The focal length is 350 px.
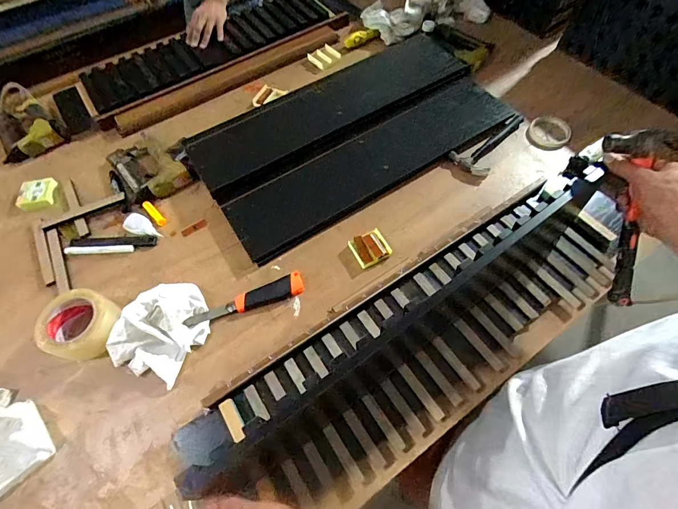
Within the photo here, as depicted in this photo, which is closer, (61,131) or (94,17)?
(61,131)

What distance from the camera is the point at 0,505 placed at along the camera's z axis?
19.86 inches

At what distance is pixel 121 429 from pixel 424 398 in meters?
0.481

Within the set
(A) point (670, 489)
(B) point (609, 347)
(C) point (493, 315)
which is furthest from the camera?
(C) point (493, 315)

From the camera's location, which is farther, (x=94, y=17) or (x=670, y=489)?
(x=94, y=17)

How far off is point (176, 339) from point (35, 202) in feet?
1.631

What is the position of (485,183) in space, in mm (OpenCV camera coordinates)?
(325, -157, 768)

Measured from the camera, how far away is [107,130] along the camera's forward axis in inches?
34.74

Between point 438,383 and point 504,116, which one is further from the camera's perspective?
point 504,116

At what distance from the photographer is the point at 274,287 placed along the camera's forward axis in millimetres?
664

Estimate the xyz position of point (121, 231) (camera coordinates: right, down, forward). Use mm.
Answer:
(-456, -48, 728)

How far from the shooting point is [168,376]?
57.6cm

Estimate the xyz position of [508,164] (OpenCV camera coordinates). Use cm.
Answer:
(38.4, -20.5, 78.9)

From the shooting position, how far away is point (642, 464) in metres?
0.196

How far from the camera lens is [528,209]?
2.334ft

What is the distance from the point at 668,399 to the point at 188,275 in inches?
27.01

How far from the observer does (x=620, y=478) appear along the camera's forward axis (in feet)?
0.689

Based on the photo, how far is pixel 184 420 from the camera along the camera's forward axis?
1.802 ft

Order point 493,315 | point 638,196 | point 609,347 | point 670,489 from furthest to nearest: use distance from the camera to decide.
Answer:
point 493,315 > point 638,196 > point 609,347 > point 670,489

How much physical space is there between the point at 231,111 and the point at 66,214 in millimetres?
457

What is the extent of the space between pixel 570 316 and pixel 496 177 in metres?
0.329

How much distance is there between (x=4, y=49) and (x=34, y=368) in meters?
2.017

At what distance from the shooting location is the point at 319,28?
101.3 centimetres
